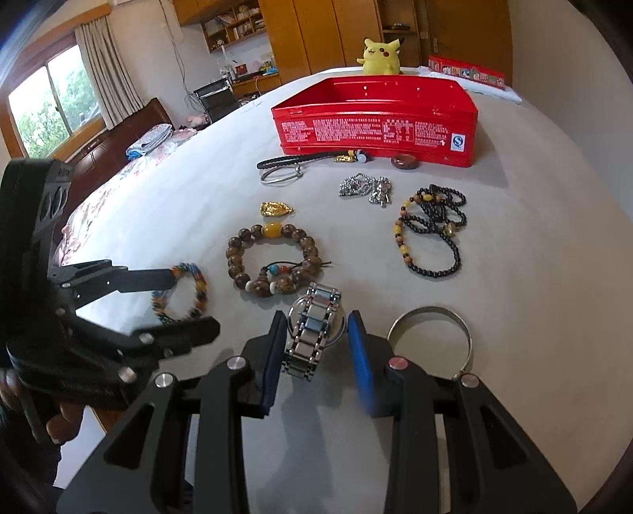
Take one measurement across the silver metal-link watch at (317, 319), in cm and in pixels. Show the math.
Actual size ~ 4.7 cm
Endpoints: (283, 369), (338, 289)
Apparent size = sqrt((338 - 283)**2 + (369 - 289)**2) = 97 px
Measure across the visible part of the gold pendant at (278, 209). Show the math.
Actual size ~ 3.1 cm
Endpoints: (260, 209), (293, 209)
Apparent size = 293 - 260 = 33 px
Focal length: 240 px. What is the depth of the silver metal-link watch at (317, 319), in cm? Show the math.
Depth = focal length * actual size / apparent size = 240 * 4.7 / 97 = 11.6 cm
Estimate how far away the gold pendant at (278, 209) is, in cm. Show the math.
Depth = focal length * actual size / apparent size = 240 * 3.1 / 33 = 22.5 cm
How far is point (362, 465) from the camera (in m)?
0.084
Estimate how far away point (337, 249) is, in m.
0.174
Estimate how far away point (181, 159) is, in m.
0.420
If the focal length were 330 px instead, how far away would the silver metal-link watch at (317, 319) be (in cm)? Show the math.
Depth = focal length * actual size / apparent size = 330 * 4.7 / 97 = 16.0 cm
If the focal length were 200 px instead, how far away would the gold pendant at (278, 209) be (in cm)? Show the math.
Depth = focal length * actual size / apparent size = 200 * 3.1 / 33 = 18.8 cm
